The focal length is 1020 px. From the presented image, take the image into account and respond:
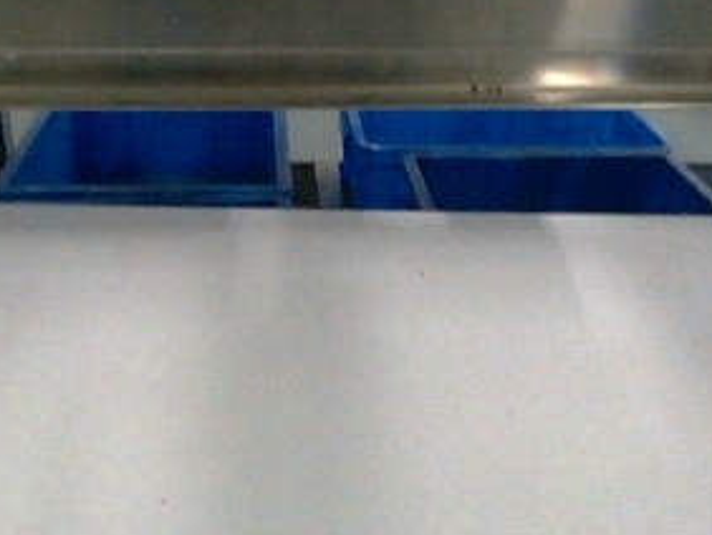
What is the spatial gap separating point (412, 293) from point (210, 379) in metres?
0.126

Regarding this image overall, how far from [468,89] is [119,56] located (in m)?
0.190

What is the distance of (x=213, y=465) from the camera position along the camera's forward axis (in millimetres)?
447

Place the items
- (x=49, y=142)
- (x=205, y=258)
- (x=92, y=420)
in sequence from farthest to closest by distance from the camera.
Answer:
(x=49, y=142) > (x=205, y=258) > (x=92, y=420)

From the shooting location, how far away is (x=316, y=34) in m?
0.525

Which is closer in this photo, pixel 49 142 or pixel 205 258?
pixel 205 258

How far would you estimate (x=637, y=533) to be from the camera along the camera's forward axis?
1.409ft

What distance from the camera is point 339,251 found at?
1.922 ft

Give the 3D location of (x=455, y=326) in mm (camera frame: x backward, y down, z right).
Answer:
(-539, 30, 51)

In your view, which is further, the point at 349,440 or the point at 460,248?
the point at 460,248

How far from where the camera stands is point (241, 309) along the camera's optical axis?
21.24 inches

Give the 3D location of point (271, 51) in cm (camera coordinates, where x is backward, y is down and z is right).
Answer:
(-52.8, -11.5, -4.5)

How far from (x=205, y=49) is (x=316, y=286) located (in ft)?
0.466

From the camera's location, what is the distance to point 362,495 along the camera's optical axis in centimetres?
43.8

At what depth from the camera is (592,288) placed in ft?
1.879

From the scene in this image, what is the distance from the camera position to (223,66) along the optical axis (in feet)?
1.755

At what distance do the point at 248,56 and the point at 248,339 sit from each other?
0.149m

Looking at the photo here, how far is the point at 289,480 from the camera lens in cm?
44.3

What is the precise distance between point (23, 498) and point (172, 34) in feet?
0.792

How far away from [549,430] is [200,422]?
0.159 m

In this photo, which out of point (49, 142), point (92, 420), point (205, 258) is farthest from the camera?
point (49, 142)

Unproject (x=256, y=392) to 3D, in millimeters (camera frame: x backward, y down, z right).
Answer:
(-489, 59, -48)
